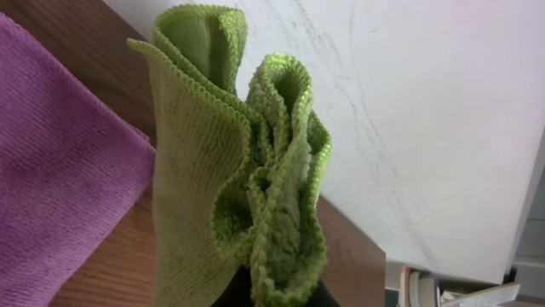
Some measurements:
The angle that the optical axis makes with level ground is 34°.
